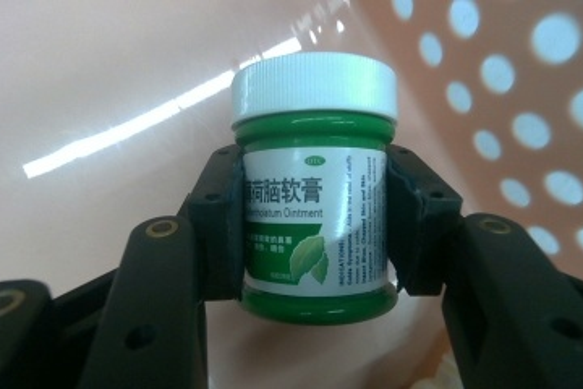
End to end, the green ointment jar spans about 5.9 cm.
To grasp the green ointment jar, the gripper must open about 3.4 cm.
Relative to the camera, the green ointment jar sits at a depth of 7.5 cm.
